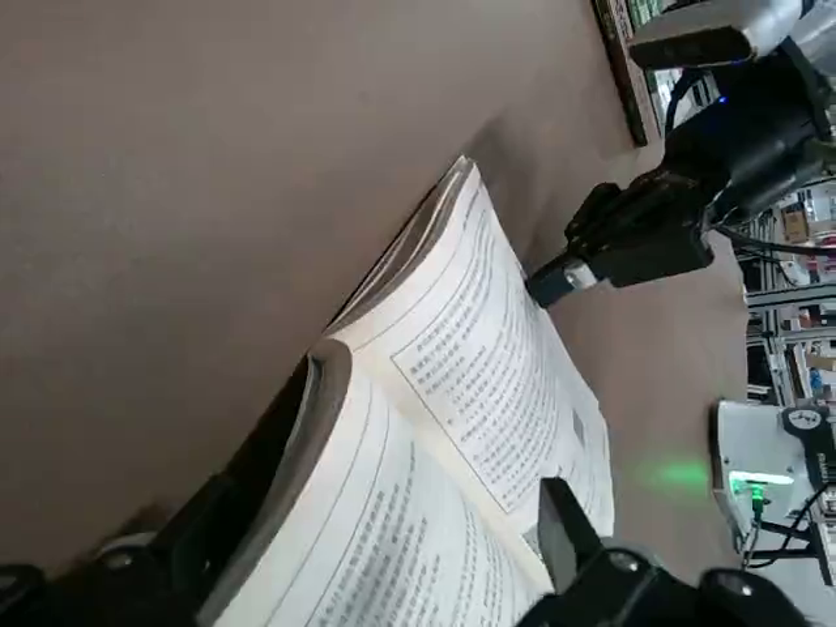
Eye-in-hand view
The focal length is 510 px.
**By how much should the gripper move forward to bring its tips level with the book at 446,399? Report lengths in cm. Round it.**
around 8 centimeters

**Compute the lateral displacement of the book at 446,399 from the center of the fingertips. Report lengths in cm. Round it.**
2 centimeters to the right

